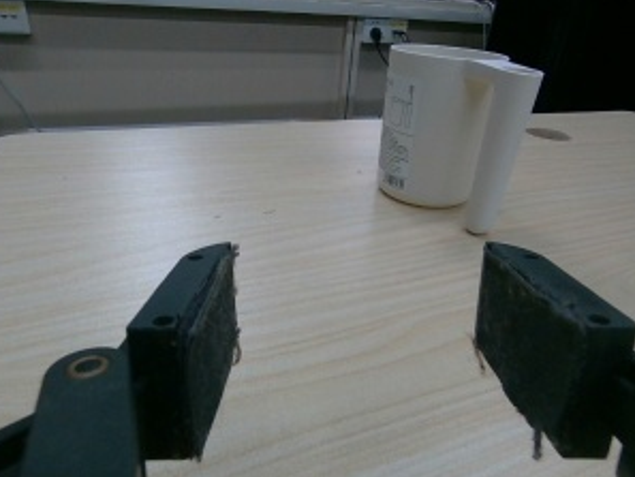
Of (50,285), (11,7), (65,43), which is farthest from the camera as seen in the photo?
(65,43)

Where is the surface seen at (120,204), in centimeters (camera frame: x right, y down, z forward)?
(-12.7, -2.2, 30.0)

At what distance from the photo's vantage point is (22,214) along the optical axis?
0.278m

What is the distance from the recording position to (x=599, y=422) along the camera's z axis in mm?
72

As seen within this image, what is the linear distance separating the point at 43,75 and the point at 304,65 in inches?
31.32

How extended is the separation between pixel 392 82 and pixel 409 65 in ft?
0.059

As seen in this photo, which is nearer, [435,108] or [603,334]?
[603,334]

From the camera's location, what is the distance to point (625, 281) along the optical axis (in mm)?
256

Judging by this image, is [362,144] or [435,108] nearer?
[435,108]

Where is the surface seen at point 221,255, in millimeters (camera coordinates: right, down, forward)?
(-19, 3, 93)

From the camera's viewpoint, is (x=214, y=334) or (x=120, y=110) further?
(x=120, y=110)

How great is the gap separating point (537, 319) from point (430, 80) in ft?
0.738

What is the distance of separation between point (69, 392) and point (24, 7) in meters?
1.509

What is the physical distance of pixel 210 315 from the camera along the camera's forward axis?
0.264 feet

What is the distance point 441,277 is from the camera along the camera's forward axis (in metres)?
0.248

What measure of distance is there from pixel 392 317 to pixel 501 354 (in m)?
0.122

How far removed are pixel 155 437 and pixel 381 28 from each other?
170.1 cm

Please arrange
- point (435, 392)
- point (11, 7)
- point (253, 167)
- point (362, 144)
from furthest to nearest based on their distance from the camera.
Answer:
point (11, 7) → point (362, 144) → point (253, 167) → point (435, 392)

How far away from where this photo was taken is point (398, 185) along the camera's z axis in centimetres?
31.9

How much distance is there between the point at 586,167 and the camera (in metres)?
0.428

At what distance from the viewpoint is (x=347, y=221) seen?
0.982 feet

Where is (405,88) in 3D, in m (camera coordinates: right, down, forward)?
(0.054, -0.093, 0.288)

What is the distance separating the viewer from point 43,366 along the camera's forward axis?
0.572ft
